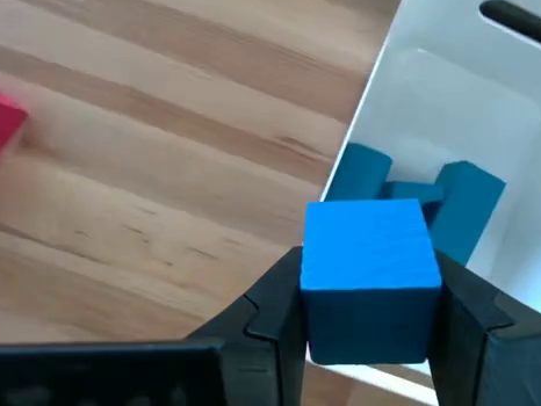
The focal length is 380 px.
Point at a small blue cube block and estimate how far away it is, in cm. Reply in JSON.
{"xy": [370, 280], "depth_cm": 7.8}
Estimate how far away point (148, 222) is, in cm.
23.4
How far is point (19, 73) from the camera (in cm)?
22.7
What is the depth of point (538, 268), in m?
0.218
